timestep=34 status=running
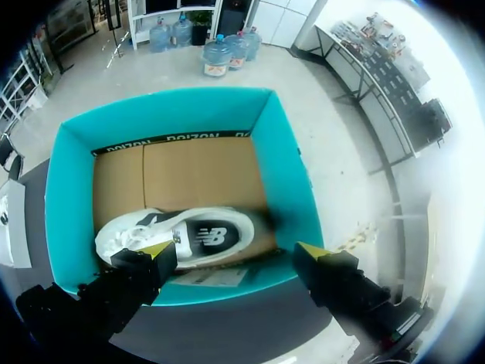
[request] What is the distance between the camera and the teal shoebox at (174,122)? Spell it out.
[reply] Twenty-eight centimetres
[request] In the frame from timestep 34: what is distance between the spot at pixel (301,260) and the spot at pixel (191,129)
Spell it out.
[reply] Thirty-one centimetres
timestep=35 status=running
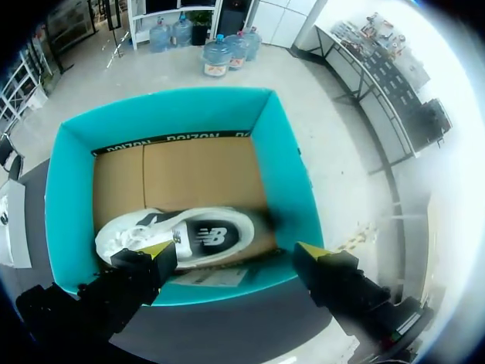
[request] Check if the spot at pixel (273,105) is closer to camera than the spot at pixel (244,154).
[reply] Yes
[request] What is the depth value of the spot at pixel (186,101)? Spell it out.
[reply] Twenty-three centimetres
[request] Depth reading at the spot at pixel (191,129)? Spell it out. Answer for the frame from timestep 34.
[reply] Thirty-one centimetres
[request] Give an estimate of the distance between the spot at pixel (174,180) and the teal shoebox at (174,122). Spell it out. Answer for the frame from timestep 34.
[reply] Twelve centimetres
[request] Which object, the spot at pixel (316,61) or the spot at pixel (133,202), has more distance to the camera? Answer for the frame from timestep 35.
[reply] The spot at pixel (316,61)
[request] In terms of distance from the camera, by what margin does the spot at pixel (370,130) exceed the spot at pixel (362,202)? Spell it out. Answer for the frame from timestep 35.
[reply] Forty-seven centimetres
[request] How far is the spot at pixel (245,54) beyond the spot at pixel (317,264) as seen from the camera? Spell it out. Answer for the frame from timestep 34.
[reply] One hundred thirty-two centimetres
